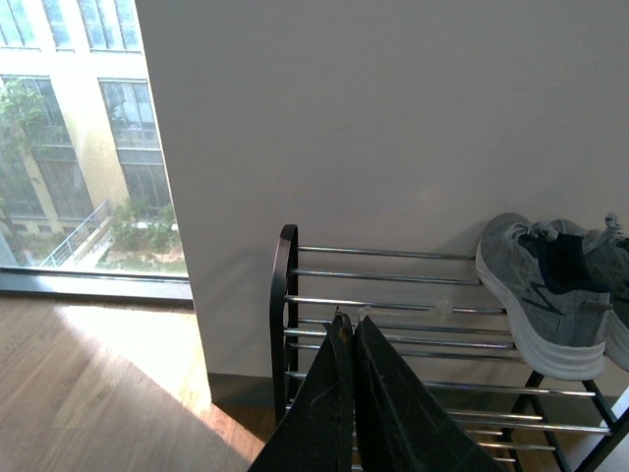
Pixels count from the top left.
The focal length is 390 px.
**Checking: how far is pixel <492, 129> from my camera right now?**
49.2 centimeters

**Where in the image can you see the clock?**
I can't answer that: there isn't a clock in the photo.

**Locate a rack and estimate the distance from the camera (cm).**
<286, 296>, 47.1 centimeters

